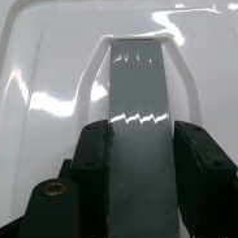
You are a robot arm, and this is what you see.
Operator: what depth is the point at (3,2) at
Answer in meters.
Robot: Maybe 0.151 m.
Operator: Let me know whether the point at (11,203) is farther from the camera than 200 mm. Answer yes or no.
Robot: no
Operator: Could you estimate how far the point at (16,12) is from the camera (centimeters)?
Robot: Roughly 15.3 cm.
